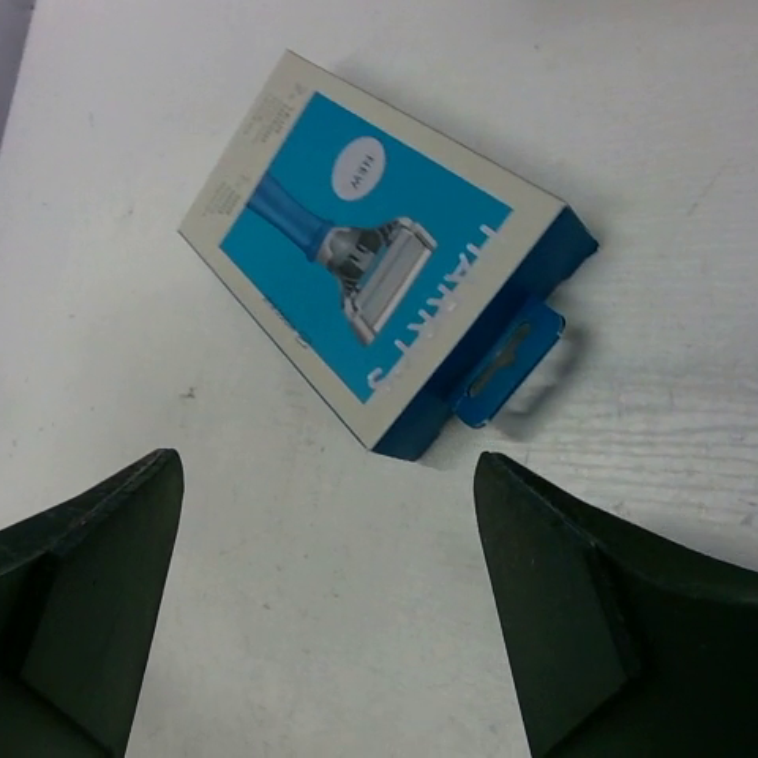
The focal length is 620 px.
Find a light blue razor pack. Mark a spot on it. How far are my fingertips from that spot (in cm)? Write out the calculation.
Where the fingertips would meet: pixel (316, 455), depth ≈ 14.9 cm
Light blue razor pack: pixel (397, 261), depth ≈ 24.5 cm
Ahead = object depth - fingertip depth = 24.5 - 14.9 = 9.6 cm
Right of the fingertips ≈ 3.0 cm
Down from the fingertips ≈ -6.4 cm
Total distance = sqrt(ahead^2 + right^2 + down^2) = sqrt(9.6^2 + 3.0^2 + (-6.4)^2) = 11.9 cm
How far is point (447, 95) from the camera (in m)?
0.289
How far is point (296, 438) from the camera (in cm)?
30.6
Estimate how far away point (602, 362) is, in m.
0.221
